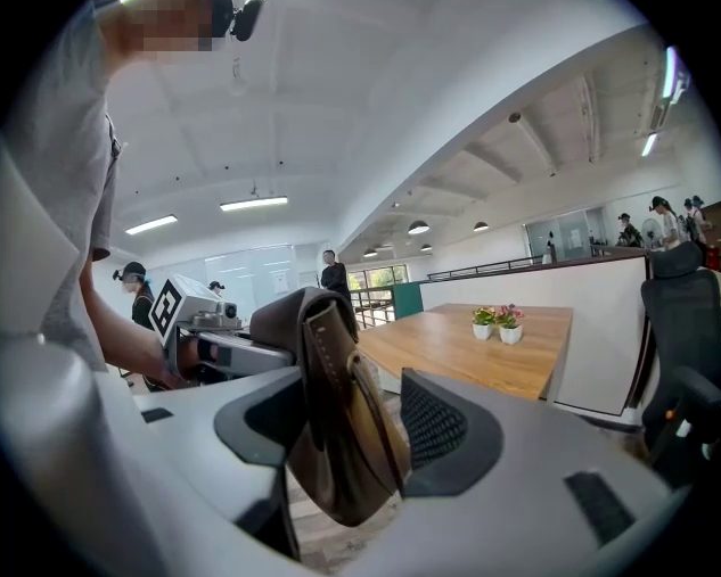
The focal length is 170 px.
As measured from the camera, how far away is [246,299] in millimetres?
3543

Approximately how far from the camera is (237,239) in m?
3.436

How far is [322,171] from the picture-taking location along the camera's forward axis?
3.244 m

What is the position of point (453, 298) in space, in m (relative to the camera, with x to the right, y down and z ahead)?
(0.855, 0.097, 1.466)

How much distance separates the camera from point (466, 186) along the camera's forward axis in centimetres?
422.6

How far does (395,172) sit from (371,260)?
14.800ft

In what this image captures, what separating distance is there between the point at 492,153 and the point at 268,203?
5.097m

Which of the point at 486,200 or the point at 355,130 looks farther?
the point at 486,200

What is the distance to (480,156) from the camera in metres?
2.991

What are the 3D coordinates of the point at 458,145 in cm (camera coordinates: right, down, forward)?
(89.2, -129.6, 115.2)

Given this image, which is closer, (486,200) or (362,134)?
(362,134)

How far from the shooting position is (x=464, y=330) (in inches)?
31.87

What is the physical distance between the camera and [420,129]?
1.341m

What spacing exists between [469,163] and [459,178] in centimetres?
61.6

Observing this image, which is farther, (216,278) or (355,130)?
(216,278)

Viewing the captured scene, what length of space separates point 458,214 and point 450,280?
5788 mm

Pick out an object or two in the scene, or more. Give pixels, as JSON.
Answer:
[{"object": "strap", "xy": [376, 409]}]

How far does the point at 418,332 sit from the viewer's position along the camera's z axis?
0.932 metres
